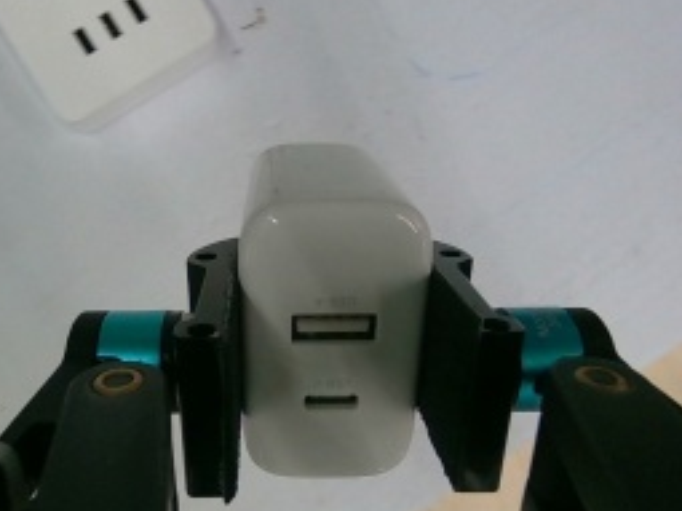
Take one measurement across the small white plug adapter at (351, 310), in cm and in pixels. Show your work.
Actual size ≈ 3.0 cm
Edges: (244, 310), (423, 310)
Size in the image = 423 - 244 = 179 px
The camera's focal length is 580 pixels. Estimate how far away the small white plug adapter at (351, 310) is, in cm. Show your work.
Depth = focal length · actual size / size in the image = 580 · 3.0 / 179 = 9.7 cm
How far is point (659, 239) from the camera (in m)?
0.329
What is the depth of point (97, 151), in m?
0.300
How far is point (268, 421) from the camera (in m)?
0.107
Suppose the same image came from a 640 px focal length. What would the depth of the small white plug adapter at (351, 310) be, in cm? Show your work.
Depth = focal length · actual size / size in the image = 640 · 3.0 / 179 = 10.7 cm
